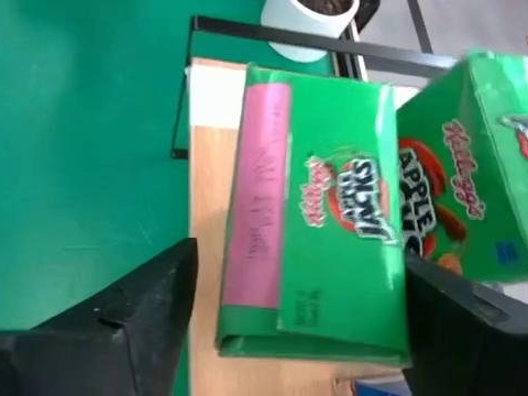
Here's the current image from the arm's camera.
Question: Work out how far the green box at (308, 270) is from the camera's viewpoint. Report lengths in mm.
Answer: 78

